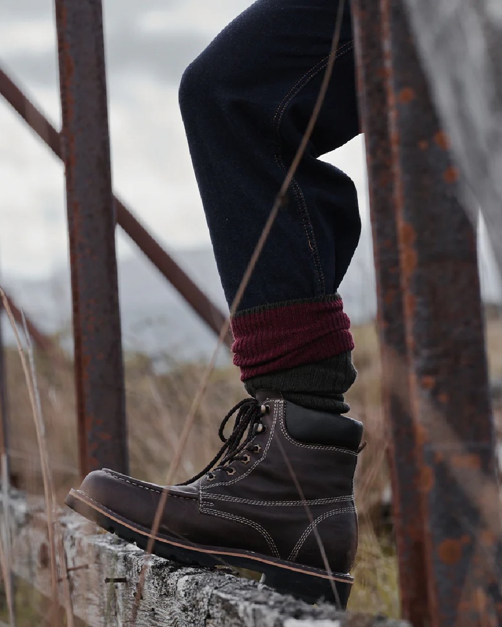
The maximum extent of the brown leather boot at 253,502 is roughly 28cm.
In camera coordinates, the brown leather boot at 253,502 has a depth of 119cm.
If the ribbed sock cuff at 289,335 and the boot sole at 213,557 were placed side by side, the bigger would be the boot sole.
